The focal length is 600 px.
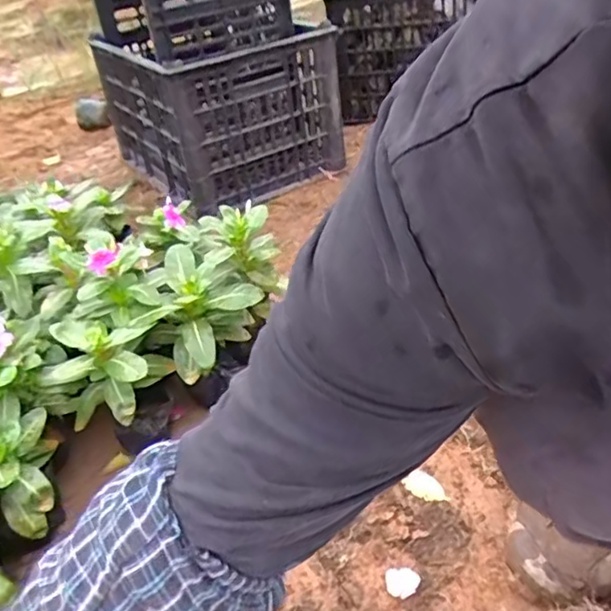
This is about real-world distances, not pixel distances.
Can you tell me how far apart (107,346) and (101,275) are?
0.281ft

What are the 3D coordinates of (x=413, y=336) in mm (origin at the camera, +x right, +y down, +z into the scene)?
(35, 10, 198)

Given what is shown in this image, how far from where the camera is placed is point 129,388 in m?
0.625

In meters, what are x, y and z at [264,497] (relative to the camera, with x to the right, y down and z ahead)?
(-0.017, 0.081, 0.256)

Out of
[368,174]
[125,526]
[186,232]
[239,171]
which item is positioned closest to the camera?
[368,174]

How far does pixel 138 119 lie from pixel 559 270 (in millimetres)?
1239

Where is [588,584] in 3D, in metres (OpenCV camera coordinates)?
(0.231, 0.228, 0.493)

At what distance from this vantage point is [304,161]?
1.183 meters

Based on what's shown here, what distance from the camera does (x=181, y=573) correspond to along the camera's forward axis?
297 millimetres

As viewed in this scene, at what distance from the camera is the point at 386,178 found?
0.196 metres

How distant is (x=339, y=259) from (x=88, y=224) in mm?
699

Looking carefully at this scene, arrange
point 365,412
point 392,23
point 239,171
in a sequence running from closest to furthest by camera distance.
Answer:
1. point 365,412
2. point 239,171
3. point 392,23

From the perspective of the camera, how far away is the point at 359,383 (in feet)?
0.733

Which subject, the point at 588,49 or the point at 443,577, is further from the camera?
the point at 443,577

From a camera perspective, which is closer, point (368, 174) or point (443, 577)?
point (368, 174)

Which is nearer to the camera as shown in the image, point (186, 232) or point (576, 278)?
point (576, 278)

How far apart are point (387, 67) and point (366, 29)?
9.6 centimetres

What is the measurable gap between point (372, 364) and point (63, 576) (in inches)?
8.69

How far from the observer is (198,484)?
28.2 cm

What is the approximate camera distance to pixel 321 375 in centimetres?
23.0

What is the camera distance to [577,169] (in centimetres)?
16.5

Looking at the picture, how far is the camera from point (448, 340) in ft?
0.624

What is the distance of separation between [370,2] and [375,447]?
4.058 ft
